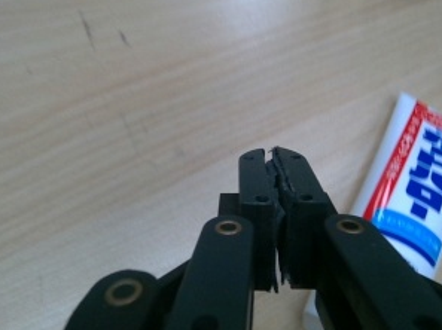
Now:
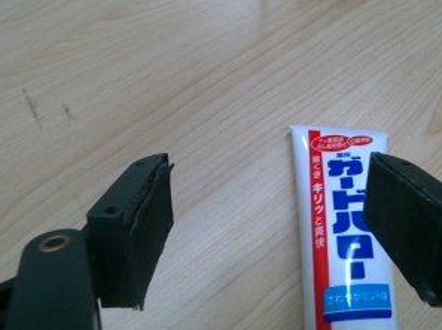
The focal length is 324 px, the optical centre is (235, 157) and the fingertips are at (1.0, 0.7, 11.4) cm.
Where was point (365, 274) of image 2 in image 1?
[425, 218]
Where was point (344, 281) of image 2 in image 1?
[402, 210]
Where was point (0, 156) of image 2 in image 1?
[47, 65]
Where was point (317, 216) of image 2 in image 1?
[398, 156]
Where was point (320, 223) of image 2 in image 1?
[398, 163]
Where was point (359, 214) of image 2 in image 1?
[440, 177]
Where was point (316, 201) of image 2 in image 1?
[402, 146]
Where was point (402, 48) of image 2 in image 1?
out of view
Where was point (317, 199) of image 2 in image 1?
[403, 146]
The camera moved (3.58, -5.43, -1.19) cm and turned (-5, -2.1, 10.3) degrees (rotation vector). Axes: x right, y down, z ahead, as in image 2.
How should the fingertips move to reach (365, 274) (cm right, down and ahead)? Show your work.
Same point in image 1: (425, 218)
Lens distortion: small
With the camera's turn undone = (425, 218) rotated by (5, 2.1, -10.3) degrees = (445, 154)
Shift in y = 154 - 274 = -120 px
Pixels from centre = 154 - 157 = -3 px
Depth = (focal length · move down - pixels from centre · move ahead) / shift = (324 · (-5.43) - (-3) · (-1.19)) / (-120) = (-1759.32 - 3.57) / (-120) = -1762.89 / (-120) = 14.7 cm
Right of the camera = (x - centre x) · depth / focal length = (365 - 235) · 14.7 / 324 = 5.9 cm
Down from the camera = (y - centre y) · depth / focal length = (274 - 157) · 14.7 / 324 = 5.3 cm
From the fingertips = (right, down, depth) - fingertips = (5.9, 5.3, 14.7) - (1.0, 0.7, 11.4) = (4.9, 4.6, 3.3) cm
Between the fingers? no
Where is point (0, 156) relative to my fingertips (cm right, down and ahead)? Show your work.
Same point in image 1: (47, 65)
Lens distortion: small
With the camera's turn undone = (47, 65) rotated by (5, 2.1, -10.3) degrees = (42, 71)
Shift in y = 71 - 156 = -85 px
Pixels from centre = 71 - 157 = -86 px
Depth = (focal length · move down - pixels from centre · move ahead) / shift = (324 · (-5.43) - (-86) · (-1.19)) / (-85) = (-1759.32 - 102.34) / (-85) = -1861.66 / (-85) = 21.9 cm
Right of the camera = (x - centre x) · depth / focal length = (0 - 235) · 21.9 / 324 = -15.9 cm
Down from the camera = (y - centre y) · depth / focal length = (156 - 157) · 21.9 / 324 = -0.1 cm
From the fingertips = (right, down, depth) - fingertips = (-15.9, -0.1, 21.9) - (1.0, 0.7, 11.4) = (-16.9, -0.8, 10.5) cm
Between the fingers? no
